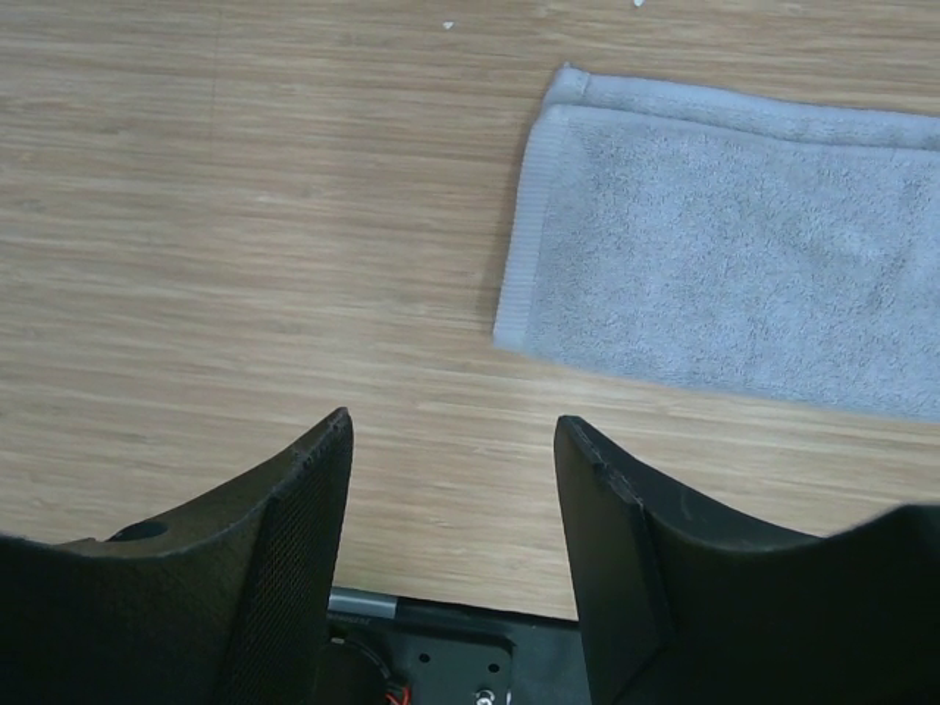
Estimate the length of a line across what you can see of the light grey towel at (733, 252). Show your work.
True span: about 13.1 cm
Edge pixels: (715, 388), (755, 97)
Span in pixels = sqrt((755 - 715)^2 + (388 - 97)^2) = 294 px
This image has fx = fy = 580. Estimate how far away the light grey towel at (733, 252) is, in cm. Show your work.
Distance from the camera = focal length * true span / span in pixels = 580 * 13.1 / 294 = 25.8 cm
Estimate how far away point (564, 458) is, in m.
0.135
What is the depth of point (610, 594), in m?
0.097
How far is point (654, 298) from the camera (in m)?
0.273
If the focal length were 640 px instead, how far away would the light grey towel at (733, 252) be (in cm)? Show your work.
Distance from the camera = focal length * true span / span in pixels = 640 * 13.1 / 294 = 28.5 cm
